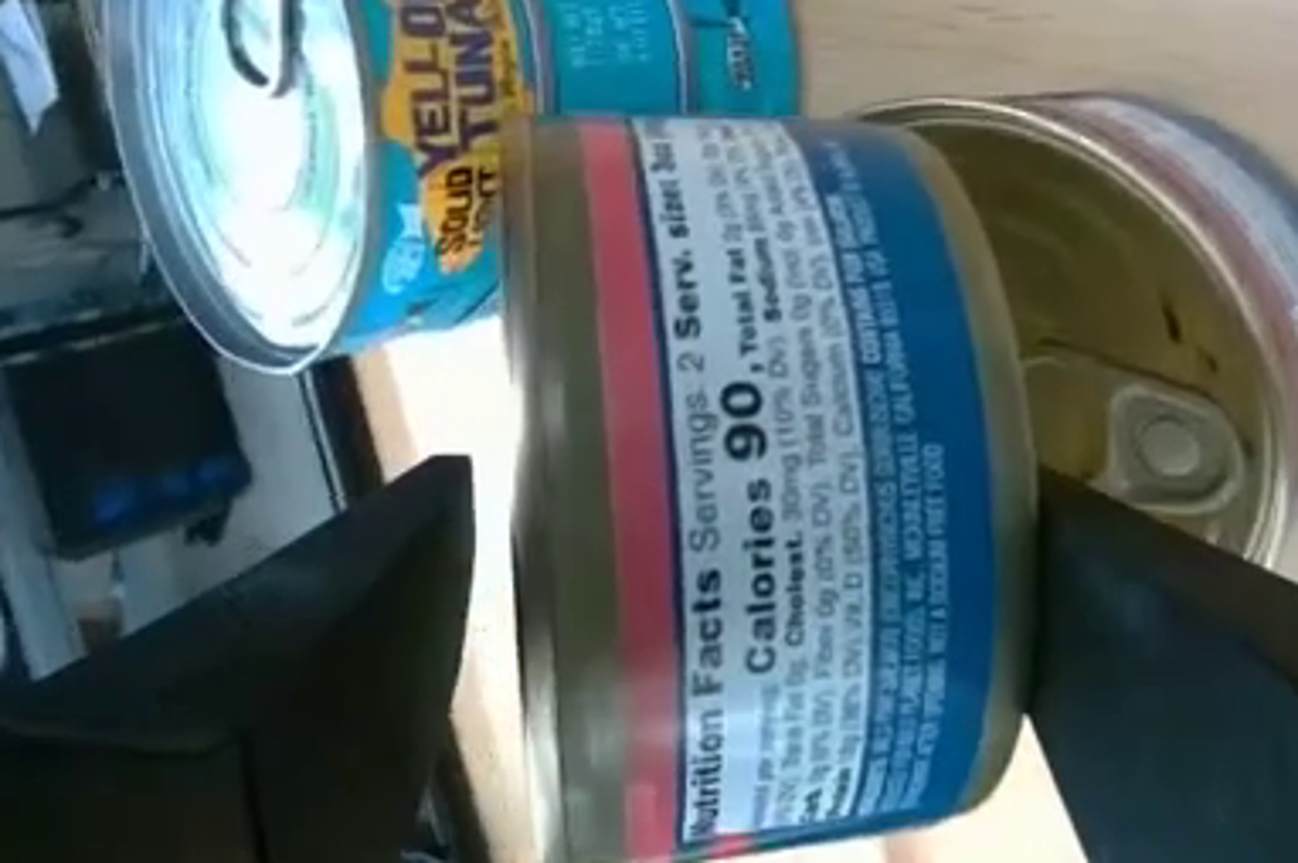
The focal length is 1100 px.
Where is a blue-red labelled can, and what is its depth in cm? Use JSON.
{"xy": [759, 490], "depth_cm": 8.8}
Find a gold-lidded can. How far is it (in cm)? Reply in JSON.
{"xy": [1163, 389], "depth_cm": 12.7}
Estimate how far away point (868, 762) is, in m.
0.094
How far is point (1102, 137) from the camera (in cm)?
13.1
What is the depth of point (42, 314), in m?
3.342
